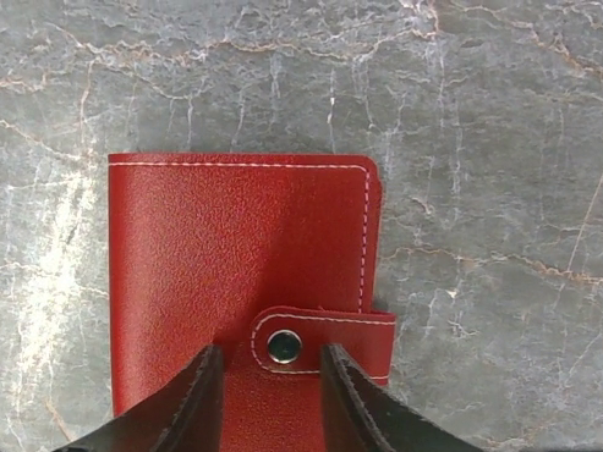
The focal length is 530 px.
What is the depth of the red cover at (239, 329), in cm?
15.4
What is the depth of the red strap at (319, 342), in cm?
15.8
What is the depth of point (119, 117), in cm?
15.2
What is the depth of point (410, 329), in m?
0.17
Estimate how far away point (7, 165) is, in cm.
15.4
